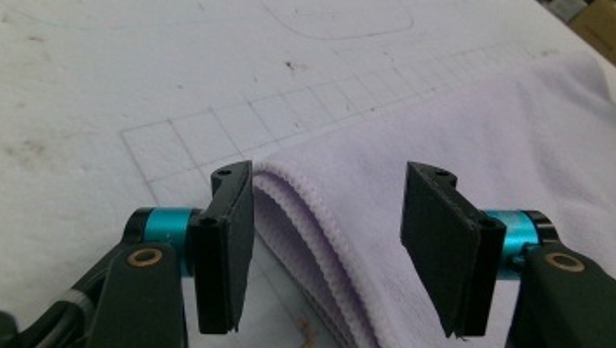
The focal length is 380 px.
Input: Does pixel (220, 343) fall at a range of less than 200 millimeters from the camera?
1) No
2) Yes
Output: 2
Input: In terms of distance to the camera, which is greater: pixel (277, 46) or pixel (140, 199)?
1) pixel (140, 199)
2) pixel (277, 46)
Output: 2
Input: How far off is pixel (576, 199) from whoever took this picture?
1) 508 millimeters
2) 2421 millimeters
3) 1109 millimeters
4) 233 millimeters
Output: 4
Input: Does pixel (28, 131) appear closer to the camera than pixel (554, 195) in this picture?
1) No
2) Yes
Output: 2
Input: Tell me the distance from the viewpoint to pixel (430, 340).
1) 122 millimeters
2) 60 millimeters
3) 29 millimeters
Output: 1
Input: From pixel (430, 340), how far is pixel (277, 46)?
1) 355 millimeters
2) 162 millimeters
Output: 2
